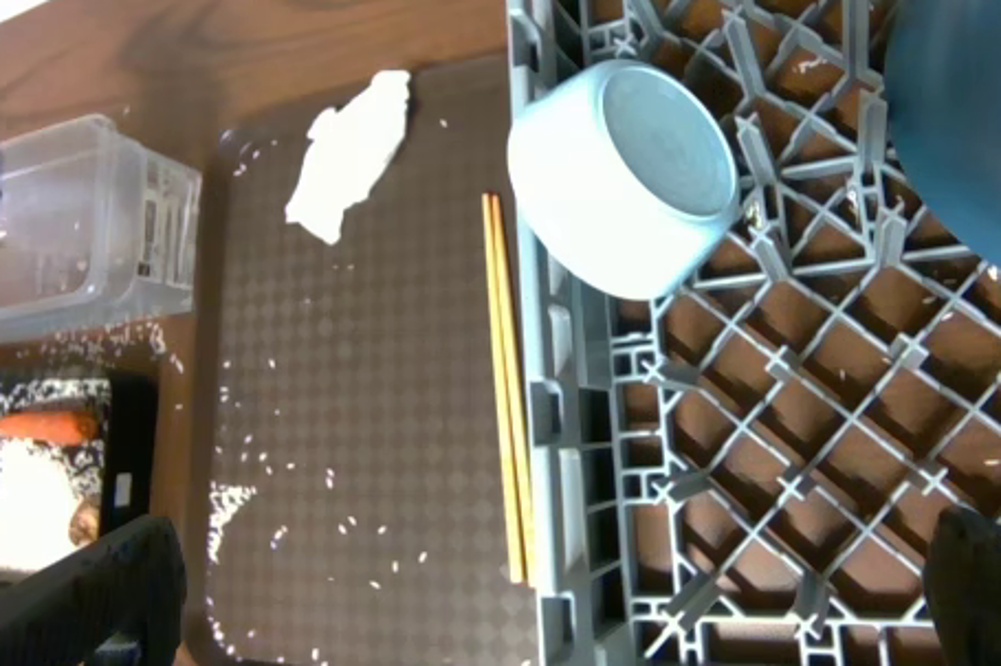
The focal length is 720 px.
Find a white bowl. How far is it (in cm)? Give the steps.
Position in the image: (621, 163)
Opposite edges: (544, 97), (706, 259)
Size in pixels = √((706 - 544)² + (259 - 97)²) = 229 px
True size ≈ 10.5 cm
Depth = focal length × true size / size in pixels = 720 × 10.5 / 229 = 33.0 cm
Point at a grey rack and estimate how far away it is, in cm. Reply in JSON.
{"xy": [606, 491], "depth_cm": 38.6}
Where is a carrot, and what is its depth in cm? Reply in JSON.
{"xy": [64, 427], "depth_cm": 55.2}
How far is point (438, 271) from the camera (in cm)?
47.1
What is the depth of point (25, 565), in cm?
58.2
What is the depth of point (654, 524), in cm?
38.9
